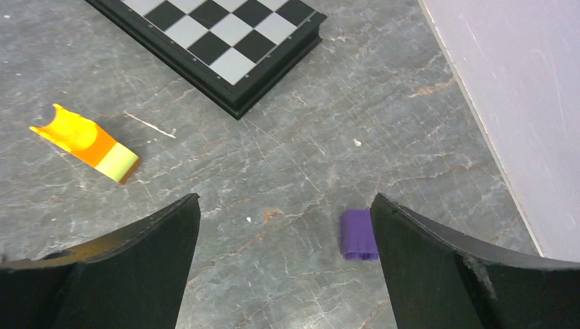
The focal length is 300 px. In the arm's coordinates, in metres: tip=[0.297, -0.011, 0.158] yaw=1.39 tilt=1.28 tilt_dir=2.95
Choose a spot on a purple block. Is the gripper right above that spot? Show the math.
Purple block: pixel (357, 234)
Going straight down, the gripper lands at: (281, 242)
Error right in the image ≈ 0.066 m
Error up in the image ≈ 0.002 m
Image right, in the arm's axes = (cos(yaw), sin(yaw)) = (cos(1.39), sin(1.39)) = (0.180, 0.984)
Image up, in the arm's axes = (-sin(yaw), cos(yaw)) = (-0.984, 0.180)
Move = error right · image right + error up · image up = 0.066 · (0.180, 0.984) + 0.002 · (-0.984, 0.180) = (0.010, 0.065) m
Goal = tip + move = (0.297, -0.011) + (0.010, 0.065) = (0.307, 0.054) m
Distance to move = √(0.010² + 0.065²) = 0.066 m
Lined up (within 0.02 m)? 0.066 ≥ 0.02, so no
